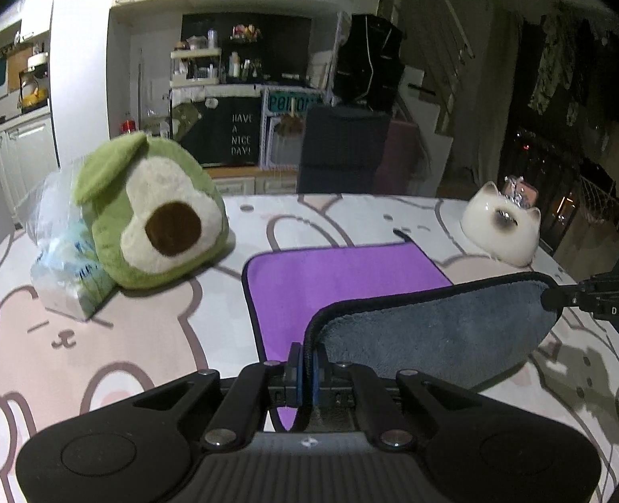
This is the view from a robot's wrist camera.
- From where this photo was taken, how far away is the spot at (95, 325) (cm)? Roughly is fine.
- I'd estimate 27 cm.
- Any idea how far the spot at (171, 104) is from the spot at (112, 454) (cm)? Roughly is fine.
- Estimated: 209 cm.
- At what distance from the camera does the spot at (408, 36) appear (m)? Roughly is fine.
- Roughly 1.66 m.
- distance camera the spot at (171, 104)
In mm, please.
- 1647 mm or so.
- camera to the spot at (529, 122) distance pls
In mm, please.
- Looks like 2129 mm.
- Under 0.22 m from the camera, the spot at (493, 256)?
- no
